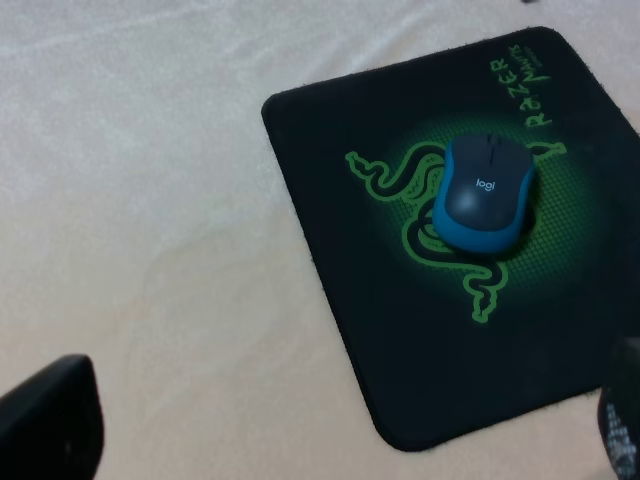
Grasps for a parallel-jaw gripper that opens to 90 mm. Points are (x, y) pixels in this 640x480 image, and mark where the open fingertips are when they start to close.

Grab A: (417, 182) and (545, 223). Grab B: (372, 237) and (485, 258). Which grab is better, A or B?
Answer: A

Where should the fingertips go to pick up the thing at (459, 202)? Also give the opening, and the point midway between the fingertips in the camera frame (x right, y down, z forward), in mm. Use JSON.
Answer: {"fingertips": [[421, 189], [540, 210]], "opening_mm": 77, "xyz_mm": [101, -29, 398]}

